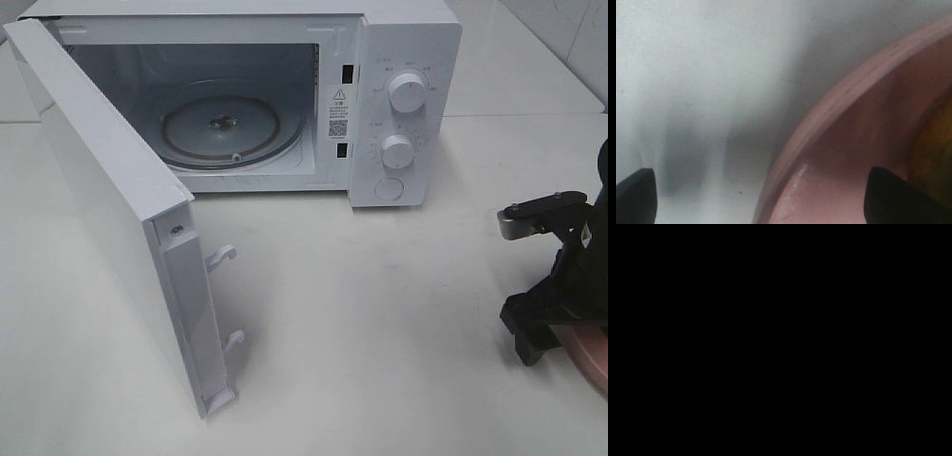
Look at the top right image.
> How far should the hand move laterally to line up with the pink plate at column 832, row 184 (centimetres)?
3.1 right
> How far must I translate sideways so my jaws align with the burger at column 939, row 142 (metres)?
0.067 right
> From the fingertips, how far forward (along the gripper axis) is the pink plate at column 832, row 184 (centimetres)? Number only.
0.7
